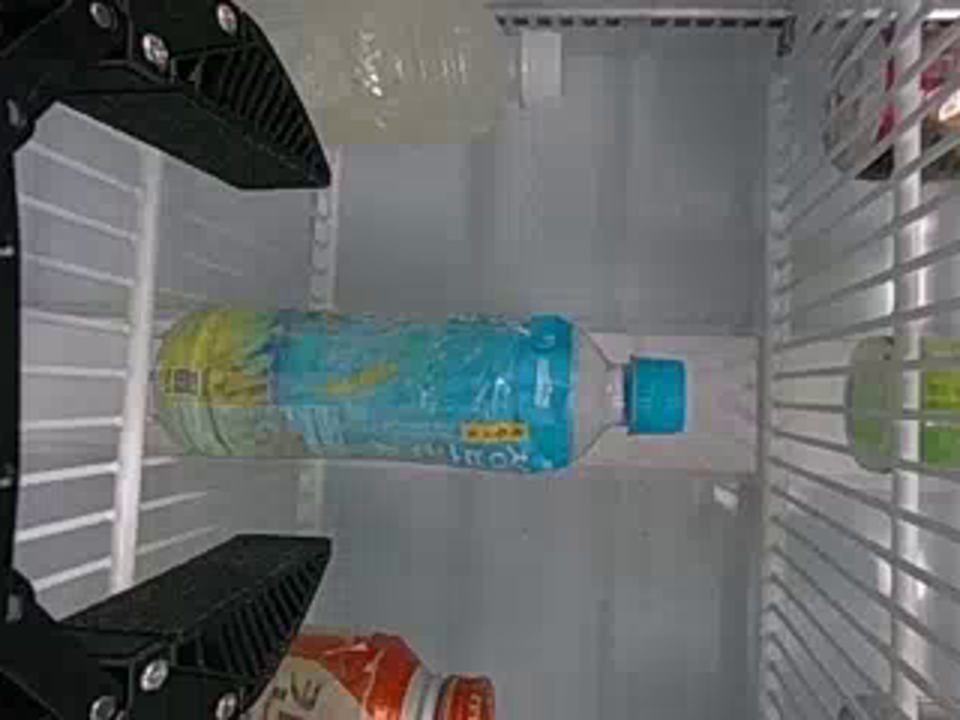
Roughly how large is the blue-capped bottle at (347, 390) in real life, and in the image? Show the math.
Real span ≈ 20.2 cm
Edge pixels: (154, 387), (685, 397)
Span in the image = √((685 - 154)² + (397 - 387)²) = 531 px
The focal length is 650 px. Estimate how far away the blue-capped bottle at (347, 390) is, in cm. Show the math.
Distance = focal length × real span / span in the image = 650 × 20.2 / 531 = 24.7 cm
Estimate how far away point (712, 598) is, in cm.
40.5
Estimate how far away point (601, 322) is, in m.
0.416
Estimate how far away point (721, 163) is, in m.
0.415
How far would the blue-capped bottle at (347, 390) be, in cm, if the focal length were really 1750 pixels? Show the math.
Distance = focal length × real span / span in the image = 1750 × 20.2 / 531 = 66.6 cm
